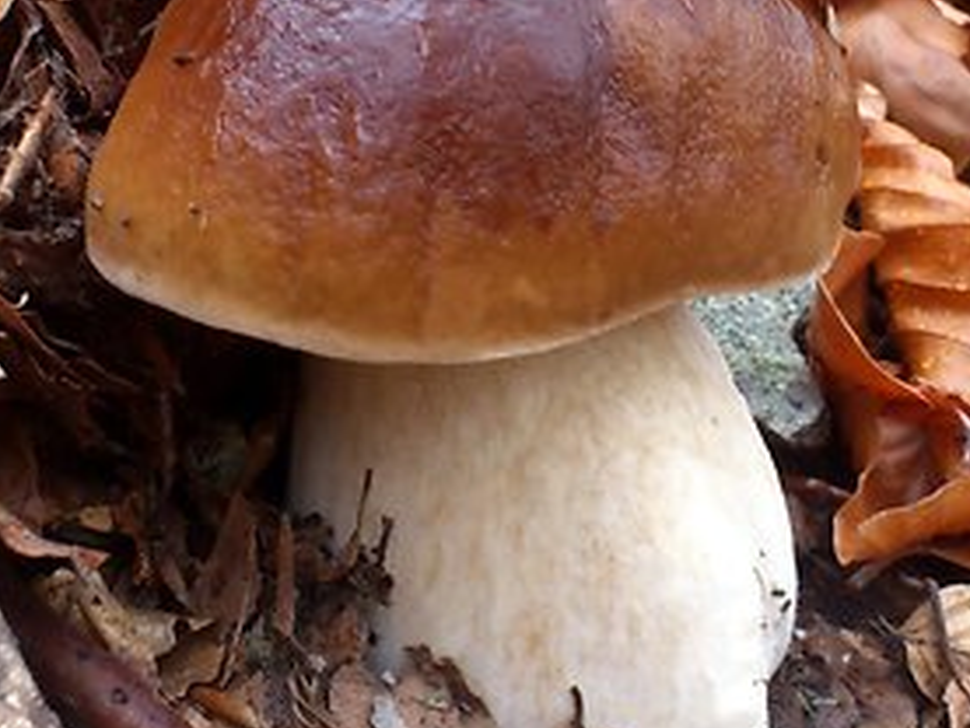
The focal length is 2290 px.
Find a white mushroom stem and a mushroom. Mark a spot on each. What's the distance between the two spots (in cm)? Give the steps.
White mushroom stem: at (572, 540), depth ≈ 29.5 cm
Mushroom: at (516, 267), depth ≈ 25.9 cm
Offset across the image ≈ 3.4 cm
Depth offset = 29.5 − 25.9 = 3.6 cm
Total distance = √(offset across the image² + depth offset²) = √(3.4² + 3.6²) = 5.0 cm
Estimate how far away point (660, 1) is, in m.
0.270
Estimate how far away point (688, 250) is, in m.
0.269
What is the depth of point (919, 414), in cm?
34.7
